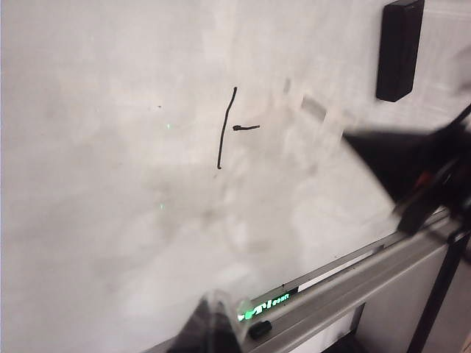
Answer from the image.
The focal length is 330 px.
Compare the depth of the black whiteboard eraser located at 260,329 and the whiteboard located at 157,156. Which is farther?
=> black whiteboard eraser
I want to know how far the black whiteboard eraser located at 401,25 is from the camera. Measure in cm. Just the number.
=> 39.8
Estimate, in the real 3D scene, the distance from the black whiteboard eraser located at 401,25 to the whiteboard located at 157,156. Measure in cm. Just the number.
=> 32.5
